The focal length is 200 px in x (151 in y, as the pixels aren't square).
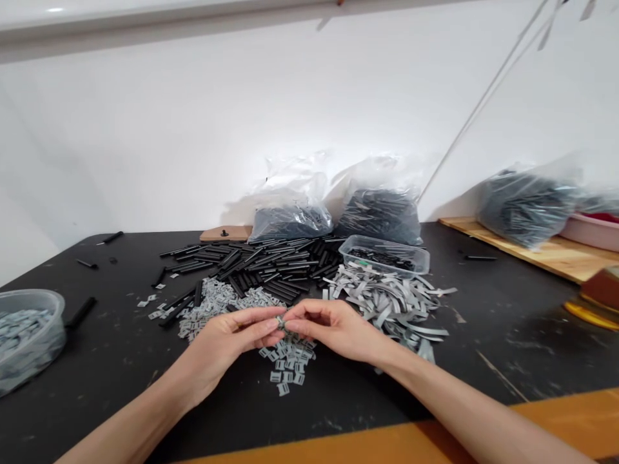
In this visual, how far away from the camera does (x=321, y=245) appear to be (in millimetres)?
524

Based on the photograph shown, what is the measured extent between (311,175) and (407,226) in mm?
294

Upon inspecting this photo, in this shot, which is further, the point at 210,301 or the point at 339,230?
the point at 339,230

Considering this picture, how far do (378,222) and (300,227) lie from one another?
19.6 cm

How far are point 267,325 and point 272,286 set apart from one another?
141 mm

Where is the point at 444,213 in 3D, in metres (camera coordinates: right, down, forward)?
(0.495, -0.092, 0.806)

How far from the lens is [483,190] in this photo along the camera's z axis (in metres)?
0.726

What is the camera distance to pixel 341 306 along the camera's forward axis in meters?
0.258

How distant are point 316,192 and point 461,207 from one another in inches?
23.11

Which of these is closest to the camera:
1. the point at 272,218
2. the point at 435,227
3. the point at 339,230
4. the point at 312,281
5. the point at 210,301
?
the point at 210,301

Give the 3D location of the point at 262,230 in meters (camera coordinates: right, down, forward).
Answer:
(-0.132, -0.007, 0.541)

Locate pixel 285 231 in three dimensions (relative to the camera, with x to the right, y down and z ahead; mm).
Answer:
(-68, -1, 539)

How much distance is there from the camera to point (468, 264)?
541 mm

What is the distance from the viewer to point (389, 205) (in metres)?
0.488

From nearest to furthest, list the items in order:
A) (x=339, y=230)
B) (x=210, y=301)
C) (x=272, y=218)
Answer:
(x=210, y=301)
(x=272, y=218)
(x=339, y=230)

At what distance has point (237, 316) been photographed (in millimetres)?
251

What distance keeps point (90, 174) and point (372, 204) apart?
846 mm

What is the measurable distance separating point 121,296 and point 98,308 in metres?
0.036

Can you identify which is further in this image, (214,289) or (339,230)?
(339,230)

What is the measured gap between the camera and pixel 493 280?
1.607 feet

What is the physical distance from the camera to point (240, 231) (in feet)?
1.988

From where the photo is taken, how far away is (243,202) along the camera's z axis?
603 millimetres

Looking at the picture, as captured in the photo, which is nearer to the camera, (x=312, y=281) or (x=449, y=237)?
(x=312, y=281)
